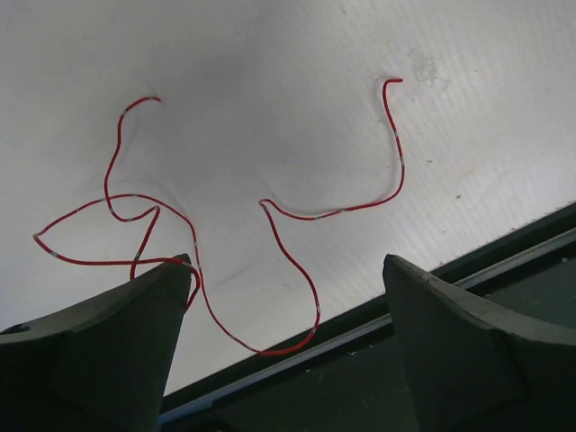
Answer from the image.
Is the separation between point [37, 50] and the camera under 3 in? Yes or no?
No
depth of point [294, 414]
12.1 in
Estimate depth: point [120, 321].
3.5 in
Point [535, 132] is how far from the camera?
6.9 in
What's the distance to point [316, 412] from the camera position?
12.0 in
